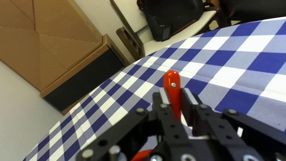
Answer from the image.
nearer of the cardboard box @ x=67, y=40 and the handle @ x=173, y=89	the handle
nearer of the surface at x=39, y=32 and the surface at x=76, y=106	the surface at x=76, y=106
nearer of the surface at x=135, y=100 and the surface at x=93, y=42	the surface at x=135, y=100
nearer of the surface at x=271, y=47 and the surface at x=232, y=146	the surface at x=232, y=146
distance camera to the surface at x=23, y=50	97 cm
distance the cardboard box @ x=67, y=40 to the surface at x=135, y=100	80 cm
